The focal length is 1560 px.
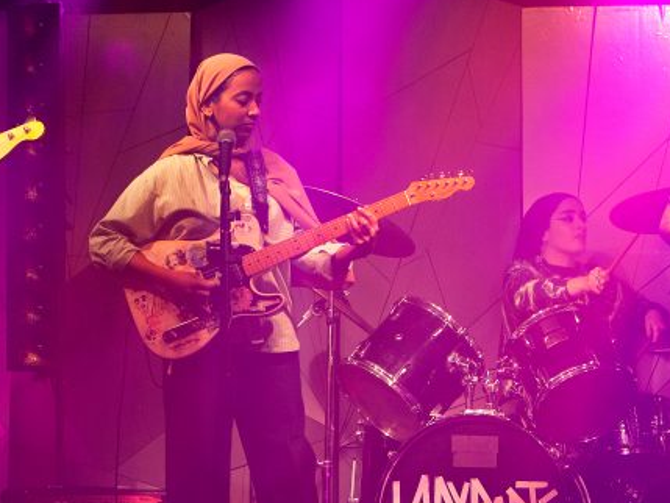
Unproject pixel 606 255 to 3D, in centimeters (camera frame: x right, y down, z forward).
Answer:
(138, 2, 796)

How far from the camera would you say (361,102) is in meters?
7.95

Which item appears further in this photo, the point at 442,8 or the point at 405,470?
the point at 442,8

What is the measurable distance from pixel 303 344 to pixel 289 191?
78.4 inches

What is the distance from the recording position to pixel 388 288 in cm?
787

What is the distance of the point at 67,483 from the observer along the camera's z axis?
25.3 ft

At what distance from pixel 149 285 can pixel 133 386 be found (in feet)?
7.52

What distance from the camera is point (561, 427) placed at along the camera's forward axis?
6545 millimetres

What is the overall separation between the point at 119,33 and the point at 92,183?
807 mm

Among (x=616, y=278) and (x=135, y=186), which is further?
(x=616, y=278)

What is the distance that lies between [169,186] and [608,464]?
225 cm

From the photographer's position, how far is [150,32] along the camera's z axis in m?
8.09

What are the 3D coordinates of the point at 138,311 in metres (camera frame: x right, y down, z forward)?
(-0.73, 0.22, 5.77)

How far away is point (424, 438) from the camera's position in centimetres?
635

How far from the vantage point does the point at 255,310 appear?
219 inches

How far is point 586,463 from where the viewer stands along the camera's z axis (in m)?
6.64

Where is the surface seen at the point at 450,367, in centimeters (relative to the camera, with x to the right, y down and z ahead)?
(48, 48, 645)

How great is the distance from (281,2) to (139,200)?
2507 mm

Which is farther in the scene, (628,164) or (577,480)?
(628,164)

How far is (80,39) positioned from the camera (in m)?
8.14

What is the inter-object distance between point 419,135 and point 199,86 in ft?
7.40
